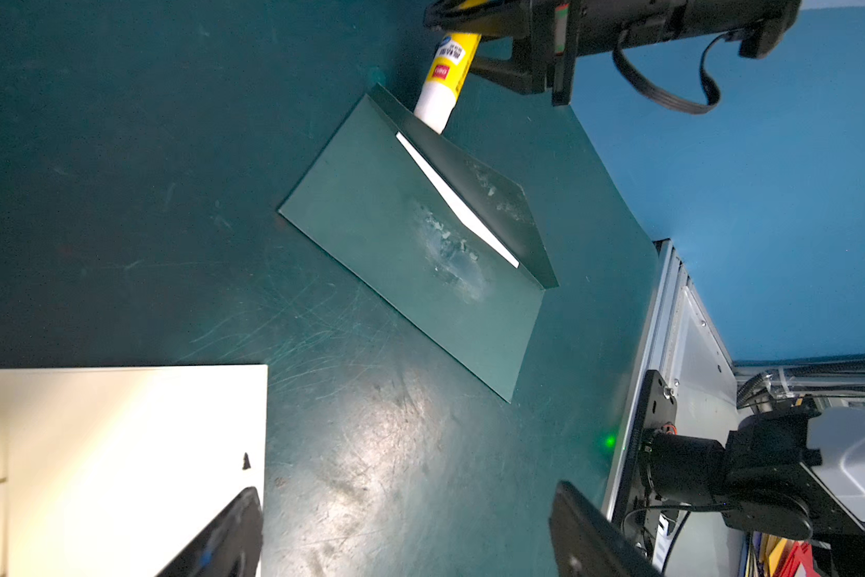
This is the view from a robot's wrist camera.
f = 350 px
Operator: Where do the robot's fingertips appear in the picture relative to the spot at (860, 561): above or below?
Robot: above
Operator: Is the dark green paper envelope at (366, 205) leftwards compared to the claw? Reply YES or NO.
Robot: YES
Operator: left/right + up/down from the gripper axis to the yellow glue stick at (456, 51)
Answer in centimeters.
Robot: right 3.4 cm and up 11.6 cm
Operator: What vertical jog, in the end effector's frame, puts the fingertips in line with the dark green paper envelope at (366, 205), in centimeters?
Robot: up 2.9 cm
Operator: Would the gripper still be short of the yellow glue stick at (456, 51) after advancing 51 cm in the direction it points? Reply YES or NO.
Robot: NO
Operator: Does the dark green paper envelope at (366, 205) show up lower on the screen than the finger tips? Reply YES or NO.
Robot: NO
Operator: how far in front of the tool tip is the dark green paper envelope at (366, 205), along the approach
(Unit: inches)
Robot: about 6.6 in
